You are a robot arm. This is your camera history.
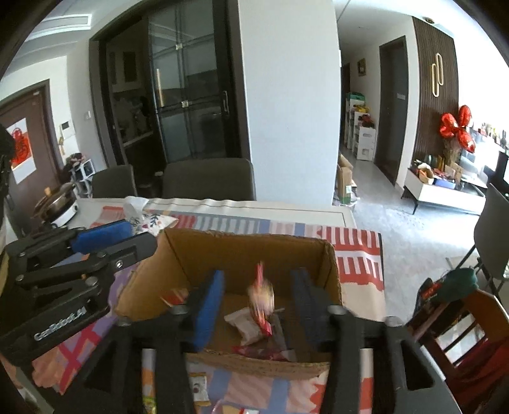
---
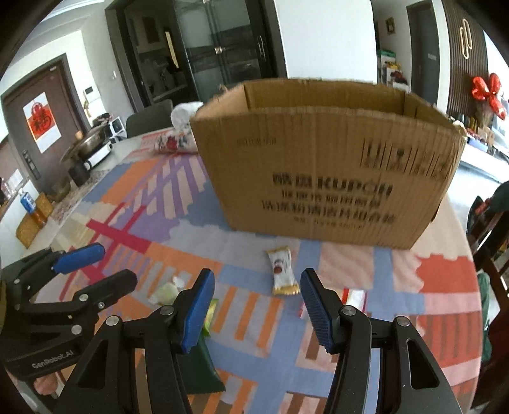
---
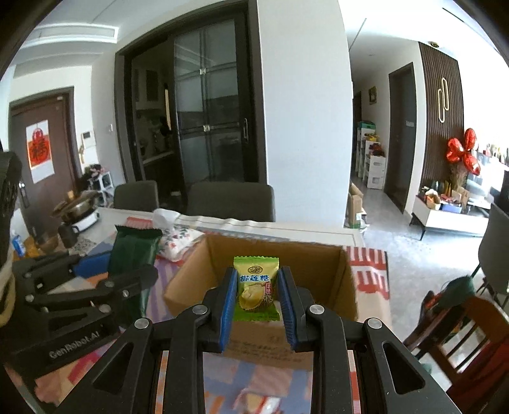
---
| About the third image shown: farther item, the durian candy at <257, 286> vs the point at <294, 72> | the point at <294, 72> |
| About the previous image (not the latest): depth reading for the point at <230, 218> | 23.2 centimetres |
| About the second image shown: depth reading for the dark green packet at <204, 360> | 13.4 centimetres |
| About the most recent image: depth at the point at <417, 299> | 102.4 centimetres |
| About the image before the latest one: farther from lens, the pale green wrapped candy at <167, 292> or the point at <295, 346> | the pale green wrapped candy at <167, 292> |
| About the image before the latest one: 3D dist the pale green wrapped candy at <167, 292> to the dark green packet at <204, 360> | 9.2 centimetres |
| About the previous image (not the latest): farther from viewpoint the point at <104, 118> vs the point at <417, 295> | the point at <104, 118> |
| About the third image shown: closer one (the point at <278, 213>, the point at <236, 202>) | the point at <236, 202> |
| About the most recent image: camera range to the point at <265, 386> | 21.8 centimetres |
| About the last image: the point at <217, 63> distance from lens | 116.1 centimetres |
